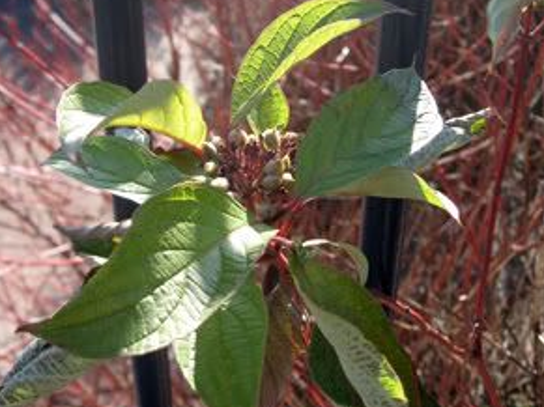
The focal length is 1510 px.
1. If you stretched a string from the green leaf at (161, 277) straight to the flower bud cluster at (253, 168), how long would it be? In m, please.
0.08
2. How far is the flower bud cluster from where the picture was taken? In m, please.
0.52
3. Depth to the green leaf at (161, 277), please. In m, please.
0.45
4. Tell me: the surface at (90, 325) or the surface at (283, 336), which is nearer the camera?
surface at (90, 325)
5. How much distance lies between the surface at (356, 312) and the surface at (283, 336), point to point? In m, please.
0.05
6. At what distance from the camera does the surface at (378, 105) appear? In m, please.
0.49
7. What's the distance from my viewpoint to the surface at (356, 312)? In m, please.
0.48
